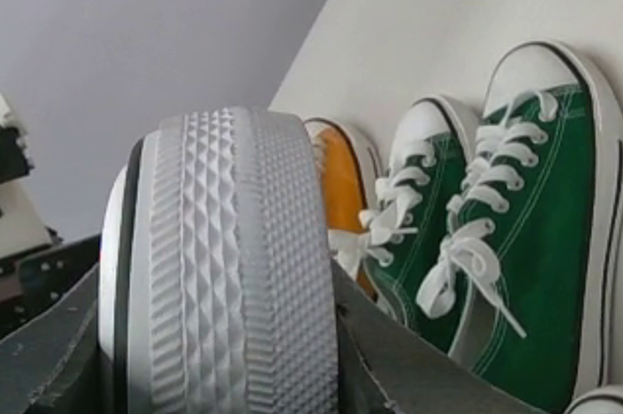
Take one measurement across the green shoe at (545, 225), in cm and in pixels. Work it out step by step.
Real span ≈ 8.8 cm
Opposite edges: (460, 196), (616, 249)
Span in pixels = √((616 − 460)² + (249 − 196)²) = 165 px
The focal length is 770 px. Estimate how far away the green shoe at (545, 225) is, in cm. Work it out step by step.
Distance = focal length × real span / span in pixels = 770 × 8.8 / 165 = 41.1 cm
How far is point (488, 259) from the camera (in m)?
0.374
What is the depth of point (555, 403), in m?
0.075
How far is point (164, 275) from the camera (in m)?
0.096
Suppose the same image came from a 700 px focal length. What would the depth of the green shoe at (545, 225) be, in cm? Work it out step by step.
Distance = focal length × real span / span in pixels = 700 × 8.8 / 165 = 37.3 cm
